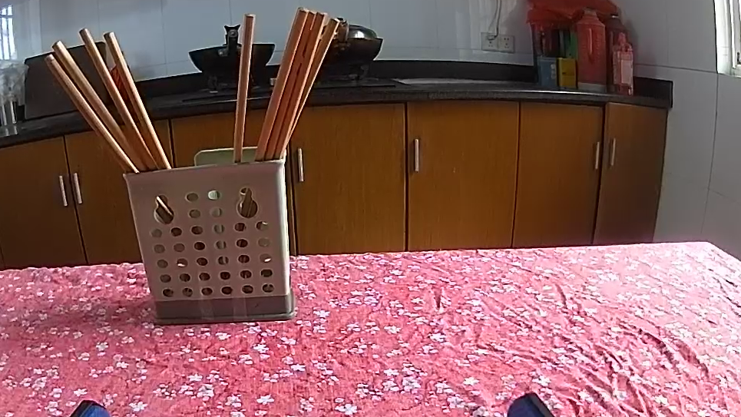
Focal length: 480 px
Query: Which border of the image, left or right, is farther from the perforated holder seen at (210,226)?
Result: right
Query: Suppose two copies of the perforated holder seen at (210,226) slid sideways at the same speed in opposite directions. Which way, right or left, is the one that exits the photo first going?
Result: left
